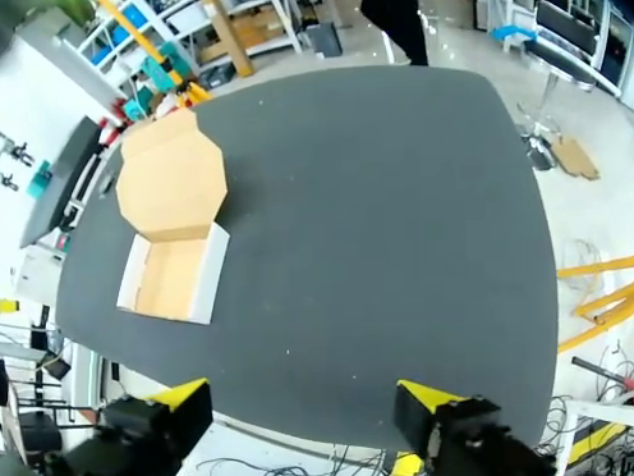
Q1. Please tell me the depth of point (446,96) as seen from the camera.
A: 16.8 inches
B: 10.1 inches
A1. A

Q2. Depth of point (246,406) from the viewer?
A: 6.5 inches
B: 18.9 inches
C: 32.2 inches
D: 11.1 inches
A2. D

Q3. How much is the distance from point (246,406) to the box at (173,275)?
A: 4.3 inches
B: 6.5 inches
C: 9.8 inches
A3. C

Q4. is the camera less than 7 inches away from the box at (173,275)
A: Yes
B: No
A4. B

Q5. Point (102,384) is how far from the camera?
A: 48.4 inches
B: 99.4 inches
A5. A

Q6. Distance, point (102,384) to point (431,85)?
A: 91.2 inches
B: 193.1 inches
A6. A

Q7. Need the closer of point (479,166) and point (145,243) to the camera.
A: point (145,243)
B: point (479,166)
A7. B

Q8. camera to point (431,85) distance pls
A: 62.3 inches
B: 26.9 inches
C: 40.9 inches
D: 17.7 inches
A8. D

